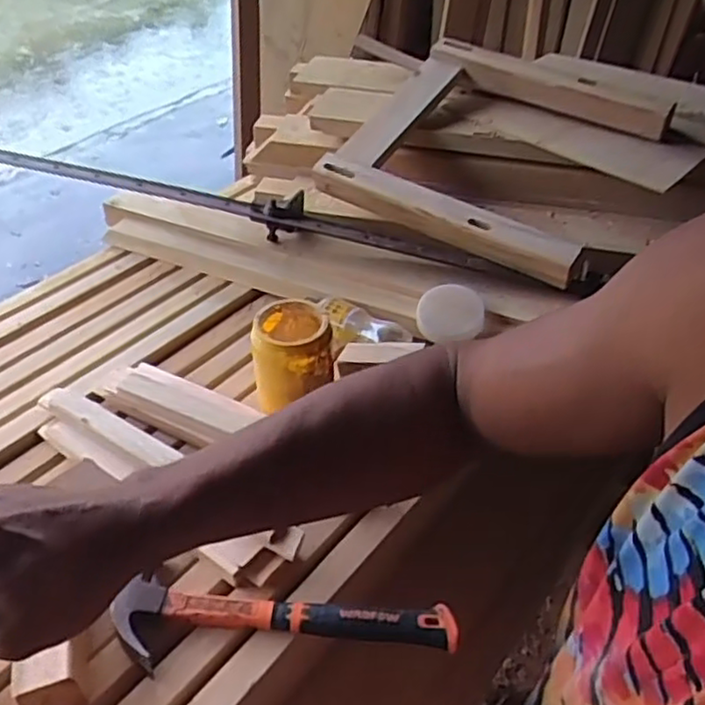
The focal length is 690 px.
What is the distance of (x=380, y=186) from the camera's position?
1011mm

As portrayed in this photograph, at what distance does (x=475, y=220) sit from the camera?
0.963 metres

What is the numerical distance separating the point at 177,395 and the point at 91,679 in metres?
0.328

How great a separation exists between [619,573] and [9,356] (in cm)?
86.0

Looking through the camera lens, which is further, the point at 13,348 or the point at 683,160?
the point at 683,160

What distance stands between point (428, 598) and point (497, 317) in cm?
37.4

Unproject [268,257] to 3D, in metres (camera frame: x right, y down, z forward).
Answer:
(-0.126, -0.143, 1.044)

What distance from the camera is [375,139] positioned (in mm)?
1158

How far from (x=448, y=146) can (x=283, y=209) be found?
0.313 m

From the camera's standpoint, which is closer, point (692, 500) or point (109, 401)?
point (692, 500)

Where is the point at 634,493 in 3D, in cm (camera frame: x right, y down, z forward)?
(12.7, 6.3, 31.1)

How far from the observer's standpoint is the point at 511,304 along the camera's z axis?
3.071 feet

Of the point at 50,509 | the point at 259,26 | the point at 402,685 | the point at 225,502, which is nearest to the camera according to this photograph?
the point at 50,509

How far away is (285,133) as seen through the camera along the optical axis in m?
1.244

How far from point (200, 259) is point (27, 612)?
0.788m

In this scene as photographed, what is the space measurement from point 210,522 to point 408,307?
0.608m

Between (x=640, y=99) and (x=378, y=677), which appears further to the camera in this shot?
(x=640, y=99)

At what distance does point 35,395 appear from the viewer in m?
0.867

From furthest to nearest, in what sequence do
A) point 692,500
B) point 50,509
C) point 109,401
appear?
point 109,401, point 50,509, point 692,500

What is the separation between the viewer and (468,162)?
1.145 m

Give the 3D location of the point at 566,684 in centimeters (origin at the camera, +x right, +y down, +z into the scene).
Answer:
(11.3, 17.5, 36.5)

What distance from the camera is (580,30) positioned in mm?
2032

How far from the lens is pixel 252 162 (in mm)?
1259
